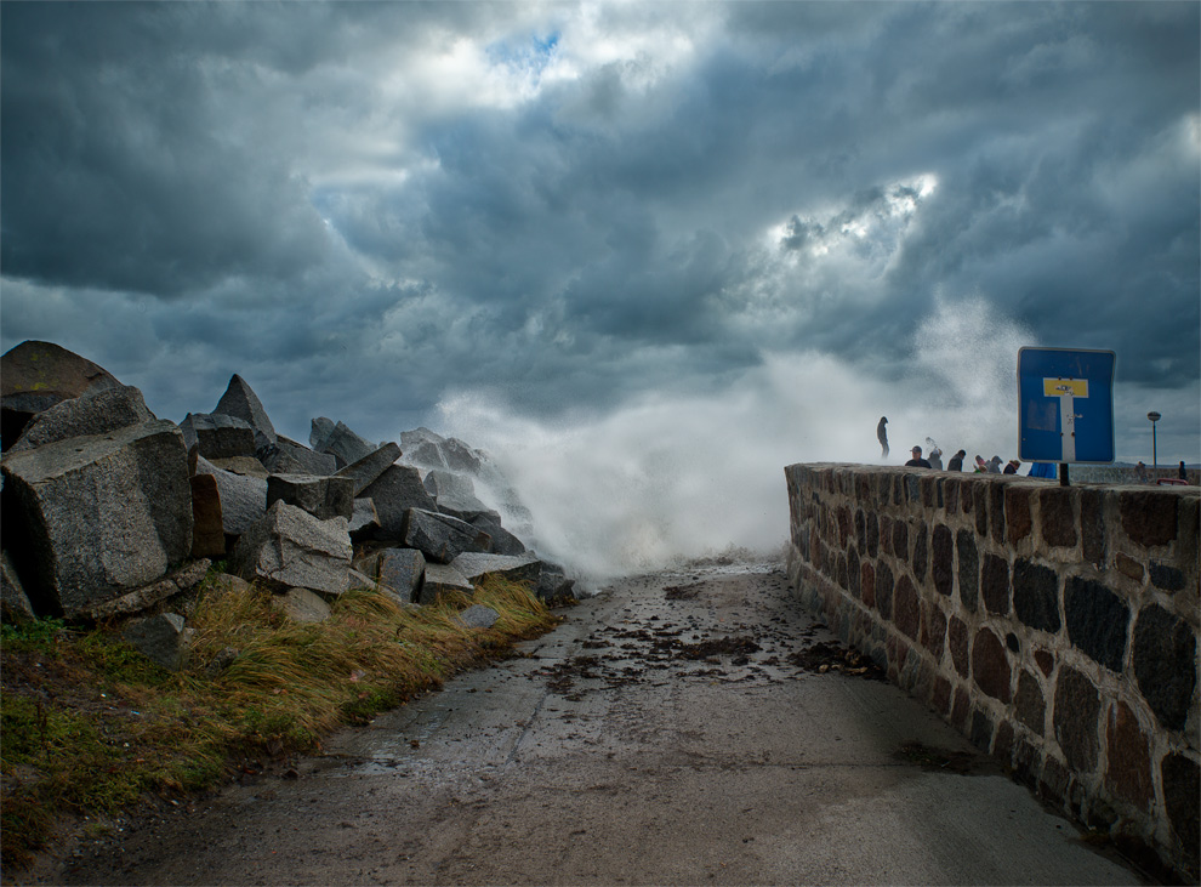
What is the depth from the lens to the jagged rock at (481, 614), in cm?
708.2
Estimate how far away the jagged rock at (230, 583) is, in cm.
568.4
